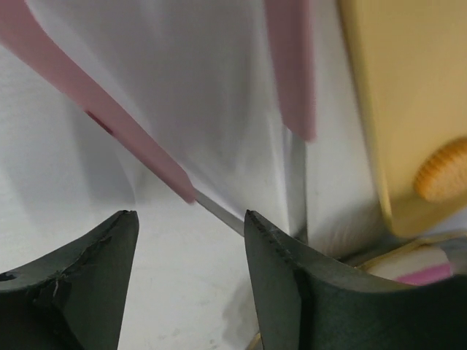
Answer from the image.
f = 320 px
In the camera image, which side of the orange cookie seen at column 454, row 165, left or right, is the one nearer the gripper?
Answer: left
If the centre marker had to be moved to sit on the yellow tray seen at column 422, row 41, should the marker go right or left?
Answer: right
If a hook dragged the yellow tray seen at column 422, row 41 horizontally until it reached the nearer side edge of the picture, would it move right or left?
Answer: right
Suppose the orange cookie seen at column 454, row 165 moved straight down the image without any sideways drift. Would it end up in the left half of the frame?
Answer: no
